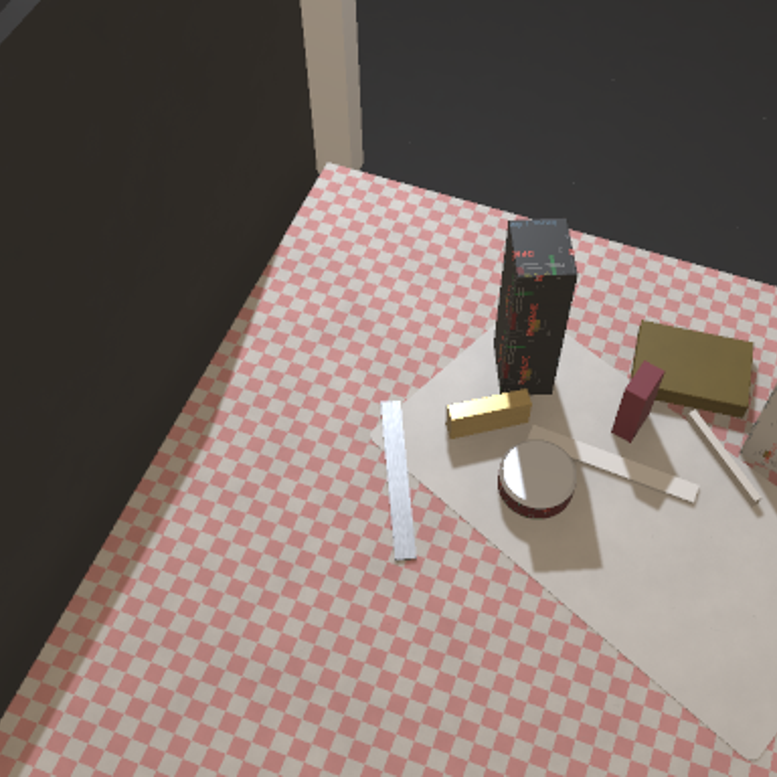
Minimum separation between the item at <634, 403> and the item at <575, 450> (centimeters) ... 2.4
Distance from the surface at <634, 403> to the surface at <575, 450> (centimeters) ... 9.2
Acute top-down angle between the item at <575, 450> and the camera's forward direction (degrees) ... 64
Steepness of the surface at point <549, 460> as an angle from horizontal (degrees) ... 0
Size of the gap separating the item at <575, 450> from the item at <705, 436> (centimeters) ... 3.9
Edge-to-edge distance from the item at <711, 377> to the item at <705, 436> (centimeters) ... 1.1
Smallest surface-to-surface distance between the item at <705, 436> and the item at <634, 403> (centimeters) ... 4.3
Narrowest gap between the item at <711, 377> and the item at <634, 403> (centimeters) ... 1.3
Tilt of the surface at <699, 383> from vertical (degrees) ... 90
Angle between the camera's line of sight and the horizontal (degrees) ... 57
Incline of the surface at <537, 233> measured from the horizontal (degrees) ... 0
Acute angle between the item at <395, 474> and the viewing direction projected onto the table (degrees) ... 3
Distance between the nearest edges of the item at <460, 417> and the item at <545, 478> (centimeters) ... 3.9
